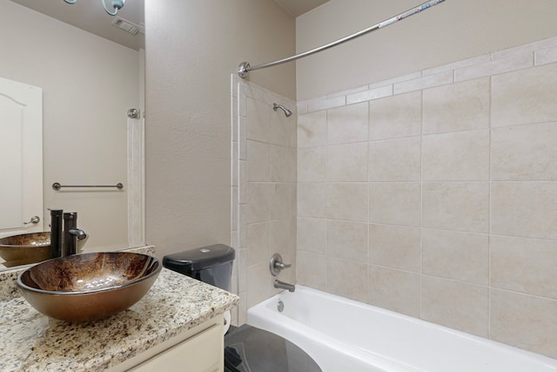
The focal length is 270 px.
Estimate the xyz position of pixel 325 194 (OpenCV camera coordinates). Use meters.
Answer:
(0.36, 0.07, 2.01)

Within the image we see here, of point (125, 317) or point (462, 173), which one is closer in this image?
point (125, 317)

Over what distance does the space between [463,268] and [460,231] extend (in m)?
0.21

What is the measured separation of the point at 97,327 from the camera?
69 cm

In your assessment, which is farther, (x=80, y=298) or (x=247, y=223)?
(x=247, y=223)

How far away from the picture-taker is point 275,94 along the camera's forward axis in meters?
1.98

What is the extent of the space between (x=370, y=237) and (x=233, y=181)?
982 millimetres

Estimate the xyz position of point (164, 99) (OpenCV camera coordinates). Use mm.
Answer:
(-564, -428, 1327)

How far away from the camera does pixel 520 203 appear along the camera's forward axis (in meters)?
1.33

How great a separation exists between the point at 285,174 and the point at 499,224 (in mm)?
1312

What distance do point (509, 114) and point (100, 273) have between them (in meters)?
1.95

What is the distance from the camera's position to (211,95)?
5.04 feet

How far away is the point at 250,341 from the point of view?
1293 mm

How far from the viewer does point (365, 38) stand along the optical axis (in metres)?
1.82

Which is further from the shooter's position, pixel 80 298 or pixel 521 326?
pixel 521 326

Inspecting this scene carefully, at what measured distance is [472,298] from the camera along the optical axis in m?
1.46

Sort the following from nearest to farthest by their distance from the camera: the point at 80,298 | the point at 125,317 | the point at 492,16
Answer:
the point at 80,298
the point at 125,317
the point at 492,16

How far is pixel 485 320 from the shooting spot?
1.42 metres

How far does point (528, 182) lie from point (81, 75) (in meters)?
2.07

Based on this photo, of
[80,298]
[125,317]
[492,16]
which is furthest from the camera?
[492,16]

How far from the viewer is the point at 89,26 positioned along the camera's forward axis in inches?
42.7

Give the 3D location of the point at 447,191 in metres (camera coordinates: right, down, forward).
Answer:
(0.96, 0.03, 1.52)

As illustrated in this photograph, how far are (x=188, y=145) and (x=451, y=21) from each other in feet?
5.34
